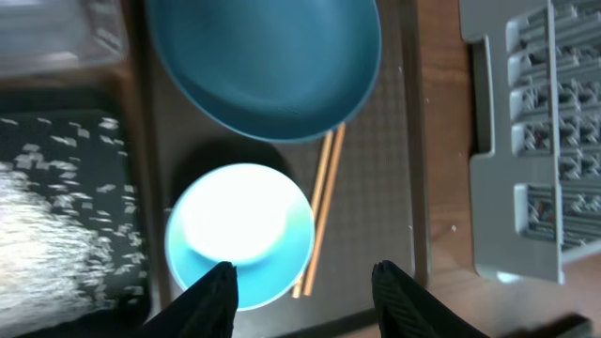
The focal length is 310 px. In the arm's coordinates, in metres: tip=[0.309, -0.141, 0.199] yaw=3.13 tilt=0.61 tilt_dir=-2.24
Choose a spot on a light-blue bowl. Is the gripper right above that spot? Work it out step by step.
Light-blue bowl: at (269, 272)
Going straight down, the gripper lands at: (215, 207)
Offset right in the picture ≈ 0.049 m
Offset up in the picture ≈ -0.060 m
Picture right, in the arm's axes = (cos(yaw), sin(yaw)) = (cos(3.13), sin(3.13)) = (-1.000, 0.012)
Picture up, in the arm's axes = (-sin(yaw), cos(yaw)) = (-0.012, -1.000)
Move = offset right * picture right + offset up * picture up = 0.049 * (-1.000, 0.012) + (-0.060) * (-0.012, -1.000) = (-0.048, 0.061) m
Goal = tip + move = (0.309, -0.141) + (-0.048, 0.061) = (0.261, -0.080) m
Distance to move = sqrt((-0.048)^2 + 0.061^2) = 0.078 m
Lined up (within 0.02 m)? 0.078 >= 0.02, so no
